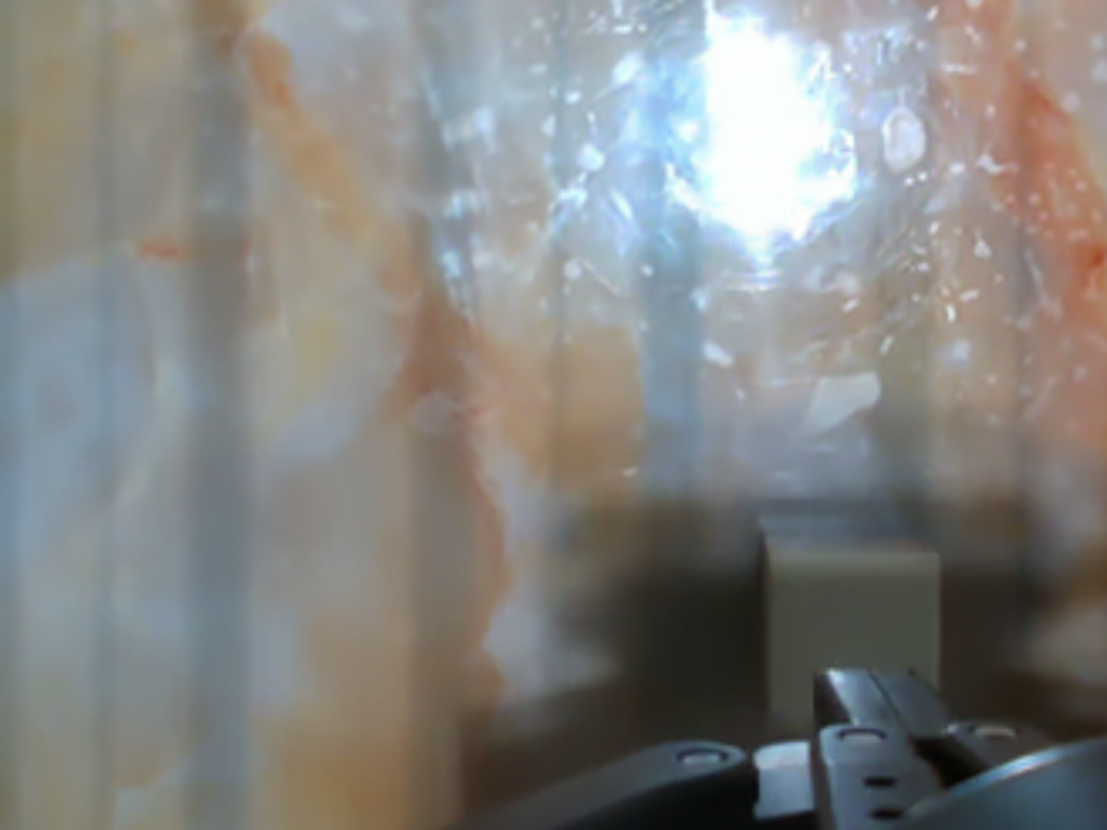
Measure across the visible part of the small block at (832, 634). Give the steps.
Actual span ≈ 3.1 cm
Endpoints: (764, 634), (939, 634)
Span in the image = 939 - 764 = 175 px
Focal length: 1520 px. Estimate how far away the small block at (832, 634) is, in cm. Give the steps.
Distance from the camera = focal length · actual span / span in the image = 1520 · 3.1 / 175 = 26.9 cm
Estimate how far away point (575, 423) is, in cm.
30.1
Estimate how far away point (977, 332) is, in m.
0.30
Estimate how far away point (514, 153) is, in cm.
30.0
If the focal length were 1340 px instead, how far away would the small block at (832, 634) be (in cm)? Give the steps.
Distance from the camera = focal length · actual span / span in the image = 1340 · 3.1 / 175 = 23.7 cm
